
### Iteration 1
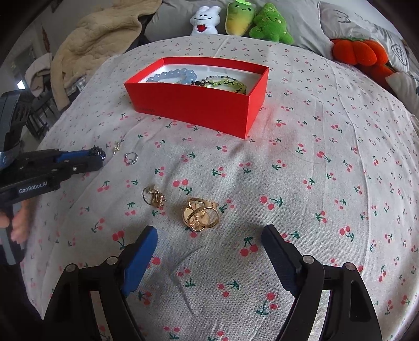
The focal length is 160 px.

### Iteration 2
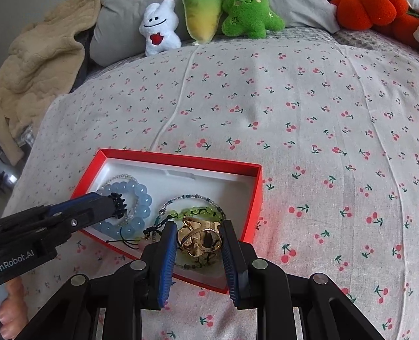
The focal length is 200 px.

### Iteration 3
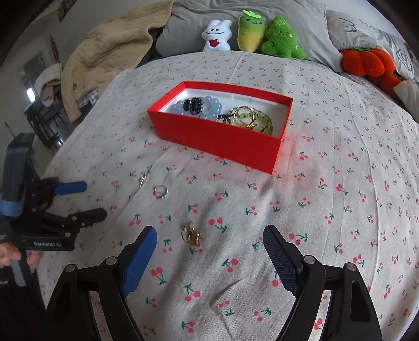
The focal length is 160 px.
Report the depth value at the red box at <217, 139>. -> 17.9 cm
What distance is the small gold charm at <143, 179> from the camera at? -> 19.5 cm
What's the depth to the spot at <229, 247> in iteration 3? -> 13.8 cm
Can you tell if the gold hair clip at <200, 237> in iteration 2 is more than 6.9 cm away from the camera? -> Yes
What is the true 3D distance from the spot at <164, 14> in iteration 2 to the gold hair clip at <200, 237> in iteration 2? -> 59.4 cm
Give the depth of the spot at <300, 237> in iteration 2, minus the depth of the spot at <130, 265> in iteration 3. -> 8.7 cm
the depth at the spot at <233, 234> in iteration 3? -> 14.4 cm
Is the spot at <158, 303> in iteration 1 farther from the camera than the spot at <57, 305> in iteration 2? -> Yes
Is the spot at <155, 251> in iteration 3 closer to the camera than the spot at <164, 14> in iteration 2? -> Yes
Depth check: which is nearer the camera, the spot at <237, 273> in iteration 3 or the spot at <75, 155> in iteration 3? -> The spot at <237, 273> in iteration 3
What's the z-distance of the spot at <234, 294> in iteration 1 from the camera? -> 8.8 cm
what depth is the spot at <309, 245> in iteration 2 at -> 14.8 cm
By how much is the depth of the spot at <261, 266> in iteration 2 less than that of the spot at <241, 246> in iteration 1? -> 3.5 cm
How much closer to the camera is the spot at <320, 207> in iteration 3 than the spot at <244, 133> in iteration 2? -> 9.4 cm
